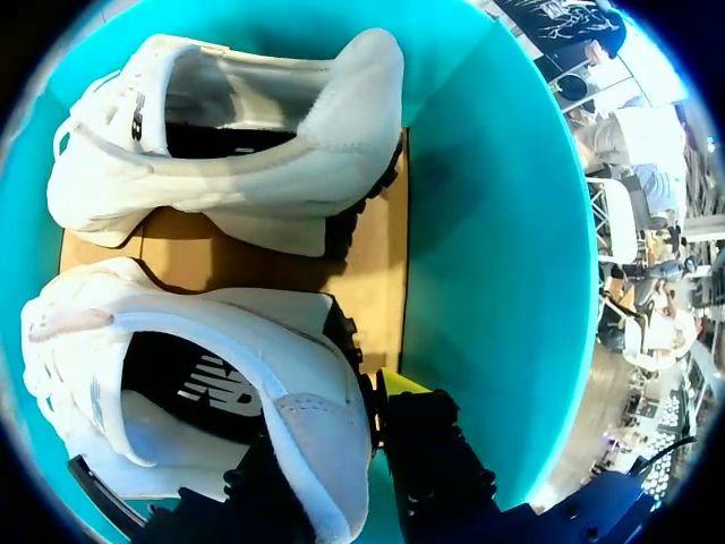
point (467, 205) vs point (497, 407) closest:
Point (497, 407).
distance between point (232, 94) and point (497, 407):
201 mm.
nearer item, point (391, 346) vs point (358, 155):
Point (358, 155).
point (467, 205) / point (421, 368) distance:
104 mm.
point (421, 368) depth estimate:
145 mm.
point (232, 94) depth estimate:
88 mm.
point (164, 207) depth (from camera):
131 mm.
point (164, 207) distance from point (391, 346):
205 mm.
